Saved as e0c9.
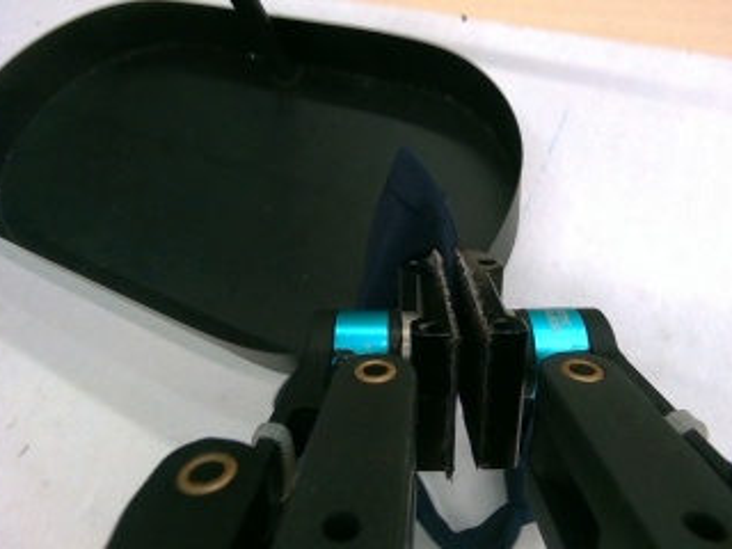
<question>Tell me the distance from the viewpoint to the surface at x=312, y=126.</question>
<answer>Its depth is about 0.252 meters.</answer>
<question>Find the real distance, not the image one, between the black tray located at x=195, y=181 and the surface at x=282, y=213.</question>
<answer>Around 0.055 meters.</answer>
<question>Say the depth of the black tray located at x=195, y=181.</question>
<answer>0.253 meters from the camera.</answer>
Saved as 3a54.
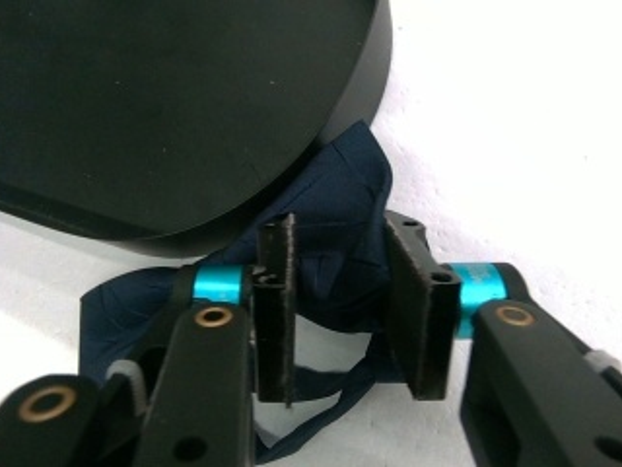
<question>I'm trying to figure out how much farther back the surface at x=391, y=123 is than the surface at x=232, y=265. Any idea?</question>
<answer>The gap is 0.049 meters.</answer>
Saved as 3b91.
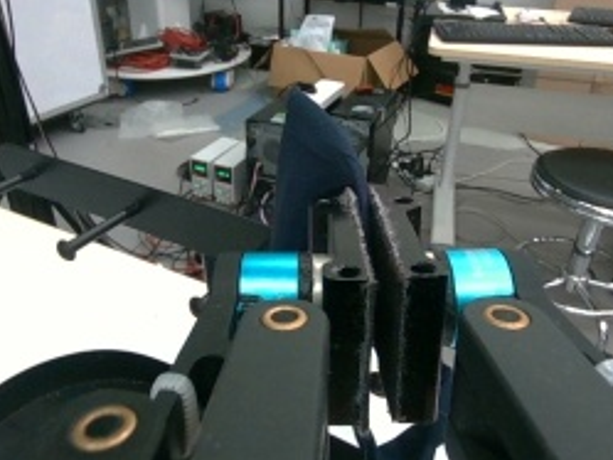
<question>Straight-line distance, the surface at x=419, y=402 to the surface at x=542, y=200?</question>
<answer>Around 2.030 meters, point to point.</answer>
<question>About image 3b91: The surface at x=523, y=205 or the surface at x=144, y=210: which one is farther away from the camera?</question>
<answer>Probably the surface at x=523, y=205.</answer>
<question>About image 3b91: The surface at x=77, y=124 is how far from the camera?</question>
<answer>Somewhere near 2.404 meters.</answer>
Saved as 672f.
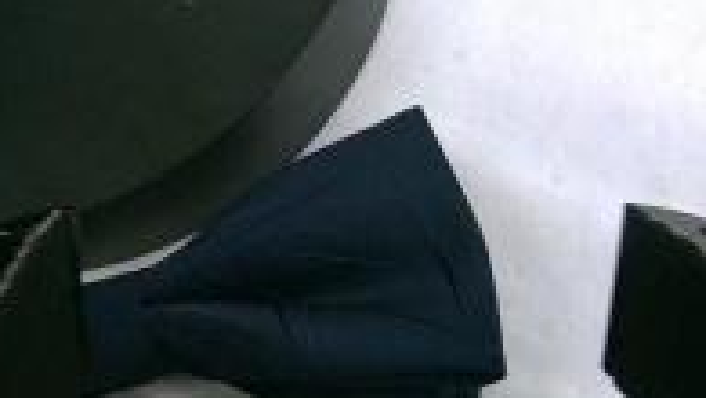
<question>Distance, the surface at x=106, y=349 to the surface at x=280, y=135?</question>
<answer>About 0.048 meters, straight-line.</answer>
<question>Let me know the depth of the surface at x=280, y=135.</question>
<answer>About 0.142 meters.</answer>
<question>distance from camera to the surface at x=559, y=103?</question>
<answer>I'd say 0.159 meters.</answer>
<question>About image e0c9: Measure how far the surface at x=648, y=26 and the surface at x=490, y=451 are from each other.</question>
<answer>Roughly 0.274 meters.</answer>
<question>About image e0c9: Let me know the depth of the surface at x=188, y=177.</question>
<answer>I'd say 0.256 meters.</answer>
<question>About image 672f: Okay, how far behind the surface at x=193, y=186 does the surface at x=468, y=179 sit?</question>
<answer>My estimate is 0.023 meters.</answer>
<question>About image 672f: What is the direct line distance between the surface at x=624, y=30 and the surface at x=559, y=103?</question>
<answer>About 0.021 meters apart.</answer>
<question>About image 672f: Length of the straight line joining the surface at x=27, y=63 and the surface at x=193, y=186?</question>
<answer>roughly 0.064 meters</answer>
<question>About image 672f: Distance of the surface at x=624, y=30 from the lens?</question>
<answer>Around 0.164 meters.</answer>
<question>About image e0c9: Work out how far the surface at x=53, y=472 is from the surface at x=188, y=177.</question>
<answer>Somewhere around 0.142 meters.</answer>
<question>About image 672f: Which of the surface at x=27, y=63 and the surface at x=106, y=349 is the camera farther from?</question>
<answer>The surface at x=27, y=63 is the more distant one.</answer>
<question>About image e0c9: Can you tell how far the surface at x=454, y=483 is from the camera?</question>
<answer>Approximately 0.161 meters.</answer>
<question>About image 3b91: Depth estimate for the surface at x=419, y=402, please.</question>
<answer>Roughly 0.088 meters.</answer>
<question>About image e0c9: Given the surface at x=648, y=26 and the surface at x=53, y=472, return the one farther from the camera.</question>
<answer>The surface at x=648, y=26 is the farther one.</answer>
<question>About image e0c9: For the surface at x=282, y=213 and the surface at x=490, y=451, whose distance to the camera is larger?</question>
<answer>The farther one is the surface at x=282, y=213.</answer>
